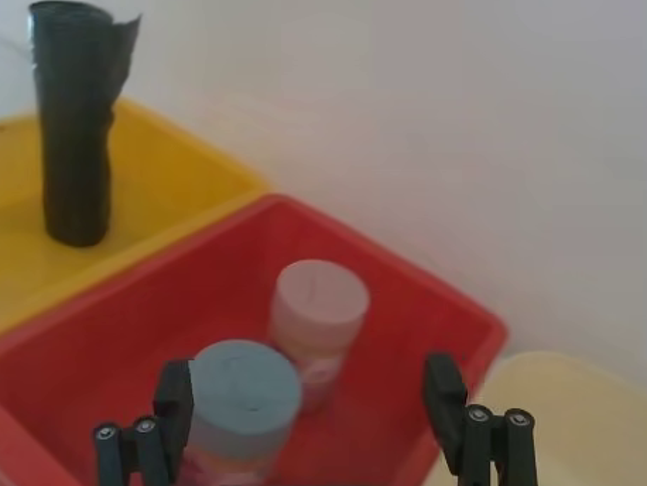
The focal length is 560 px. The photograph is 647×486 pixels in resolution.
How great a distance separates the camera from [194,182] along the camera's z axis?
1.431 feet

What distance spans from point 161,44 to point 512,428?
0.409m

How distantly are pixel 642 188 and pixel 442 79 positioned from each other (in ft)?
0.418

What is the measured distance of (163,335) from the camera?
34.0 centimetres

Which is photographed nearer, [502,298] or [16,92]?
[502,298]

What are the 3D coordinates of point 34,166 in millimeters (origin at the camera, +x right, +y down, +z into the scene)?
(-221, -59, 408)

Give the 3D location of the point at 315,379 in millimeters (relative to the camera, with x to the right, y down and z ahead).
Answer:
(-5, 77, 312)

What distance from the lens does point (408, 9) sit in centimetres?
34.2

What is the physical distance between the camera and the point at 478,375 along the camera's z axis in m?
0.310

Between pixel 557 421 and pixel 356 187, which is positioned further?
pixel 356 187

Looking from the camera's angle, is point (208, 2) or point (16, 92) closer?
point (208, 2)

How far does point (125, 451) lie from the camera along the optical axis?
0.458 feet

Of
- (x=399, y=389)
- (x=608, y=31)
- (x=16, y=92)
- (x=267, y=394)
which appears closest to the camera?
(x=267, y=394)

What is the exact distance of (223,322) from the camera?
37.6 cm

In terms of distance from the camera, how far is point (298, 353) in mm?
299

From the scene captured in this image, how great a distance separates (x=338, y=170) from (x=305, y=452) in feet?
0.644

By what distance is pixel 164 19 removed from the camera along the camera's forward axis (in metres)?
0.437

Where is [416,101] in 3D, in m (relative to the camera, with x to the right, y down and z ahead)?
(0.059, -0.091, 0.361)

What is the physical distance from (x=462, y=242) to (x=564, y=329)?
84 mm

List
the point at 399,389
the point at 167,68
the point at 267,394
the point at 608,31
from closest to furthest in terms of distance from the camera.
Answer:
the point at 267,394 → the point at 608,31 → the point at 399,389 → the point at 167,68

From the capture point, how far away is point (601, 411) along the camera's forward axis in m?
0.330

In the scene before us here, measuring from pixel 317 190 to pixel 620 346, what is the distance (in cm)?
22.6

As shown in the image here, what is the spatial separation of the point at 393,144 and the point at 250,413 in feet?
0.721
